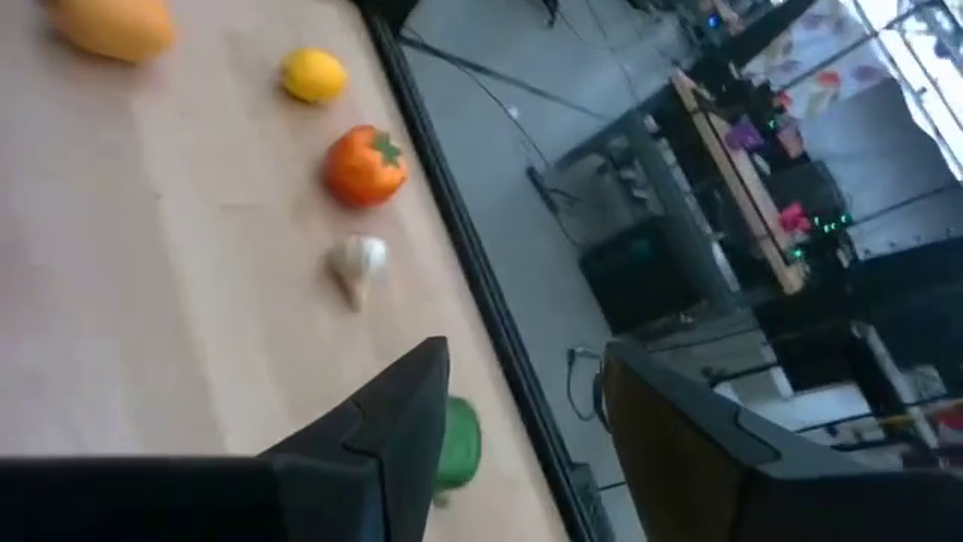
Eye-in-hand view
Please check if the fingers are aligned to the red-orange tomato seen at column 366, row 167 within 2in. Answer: No
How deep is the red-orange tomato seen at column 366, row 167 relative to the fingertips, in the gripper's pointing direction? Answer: 369mm from the fingertips.
